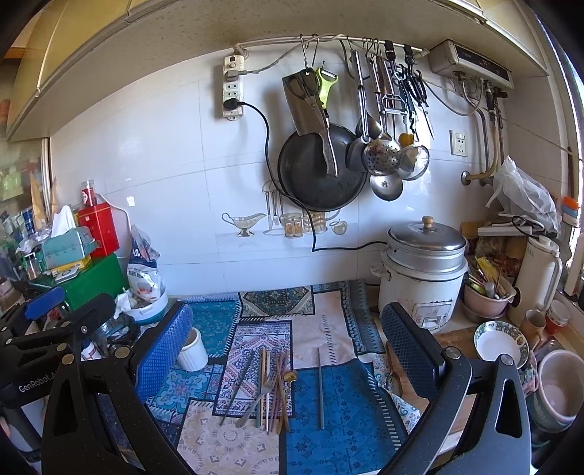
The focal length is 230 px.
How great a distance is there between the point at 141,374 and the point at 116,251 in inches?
35.07

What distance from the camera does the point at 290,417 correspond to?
361 millimetres

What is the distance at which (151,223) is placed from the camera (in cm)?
67.9

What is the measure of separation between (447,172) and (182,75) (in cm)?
92.0

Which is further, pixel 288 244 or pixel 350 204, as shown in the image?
pixel 288 244

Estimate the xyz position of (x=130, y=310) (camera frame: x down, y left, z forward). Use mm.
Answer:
(217, 493, 569)

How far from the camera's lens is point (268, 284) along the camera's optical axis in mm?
742

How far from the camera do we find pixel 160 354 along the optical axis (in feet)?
0.251

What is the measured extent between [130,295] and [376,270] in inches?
33.15

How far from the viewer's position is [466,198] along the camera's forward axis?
61.5 centimetres

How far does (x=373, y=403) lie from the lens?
0.362 metres

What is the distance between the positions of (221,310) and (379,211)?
0.622 metres

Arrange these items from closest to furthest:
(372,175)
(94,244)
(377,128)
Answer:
(377,128), (372,175), (94,244)

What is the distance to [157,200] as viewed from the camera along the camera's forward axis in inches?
25.70

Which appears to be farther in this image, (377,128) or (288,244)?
(288,244)

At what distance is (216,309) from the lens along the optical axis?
750 mm

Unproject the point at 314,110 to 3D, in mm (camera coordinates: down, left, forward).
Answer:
(-315, -69, 476)
